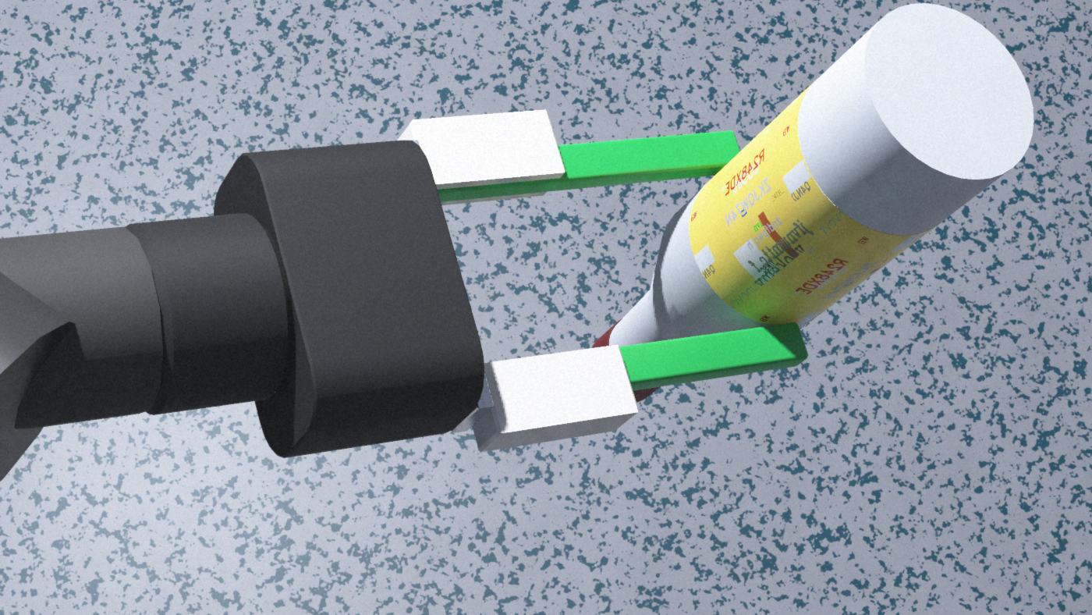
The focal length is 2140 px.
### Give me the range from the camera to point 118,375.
about 61.0 centimetres

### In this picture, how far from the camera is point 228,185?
about 66.9 centimetres

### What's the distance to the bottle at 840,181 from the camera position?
about 65.6 centimetres

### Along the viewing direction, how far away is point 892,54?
about 64.3 centimetres

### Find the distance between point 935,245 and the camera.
about 214.0 centimetres

